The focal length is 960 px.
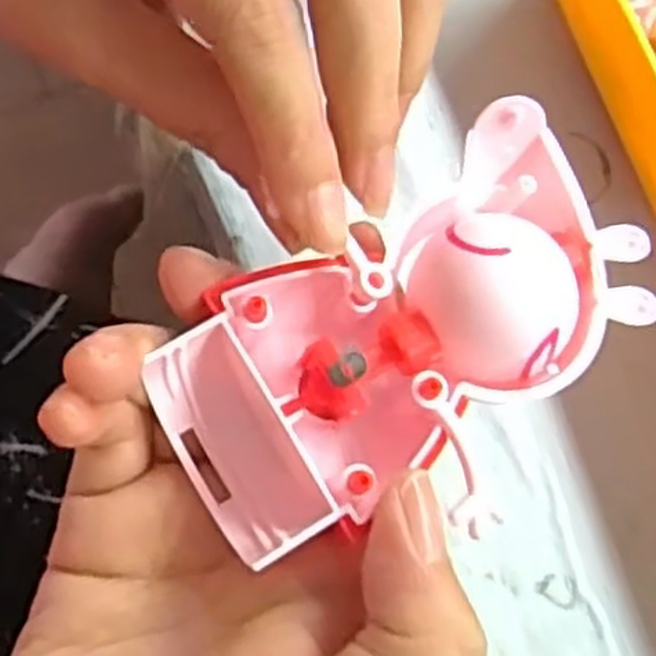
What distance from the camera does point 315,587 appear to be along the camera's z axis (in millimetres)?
188

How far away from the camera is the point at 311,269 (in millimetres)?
195

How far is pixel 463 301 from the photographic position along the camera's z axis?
0.20m

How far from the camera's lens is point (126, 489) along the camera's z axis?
0.20m

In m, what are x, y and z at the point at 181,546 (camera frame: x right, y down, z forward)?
(-0.030, 0.043, 0.201)

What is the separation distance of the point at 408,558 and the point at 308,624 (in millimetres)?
24

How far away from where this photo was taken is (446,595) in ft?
0.57

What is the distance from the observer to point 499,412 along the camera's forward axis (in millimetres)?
246

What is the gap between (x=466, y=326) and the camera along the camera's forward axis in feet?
0.64

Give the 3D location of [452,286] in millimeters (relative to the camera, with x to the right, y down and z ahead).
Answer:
(25, -9, 196)

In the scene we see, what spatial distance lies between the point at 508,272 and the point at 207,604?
0.09 metres

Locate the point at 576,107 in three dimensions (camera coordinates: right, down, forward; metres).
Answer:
(0.074, -0.067, 0.285)

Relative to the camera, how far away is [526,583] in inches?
9.31

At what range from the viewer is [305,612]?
0.19 meters

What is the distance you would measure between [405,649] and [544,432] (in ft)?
0.30
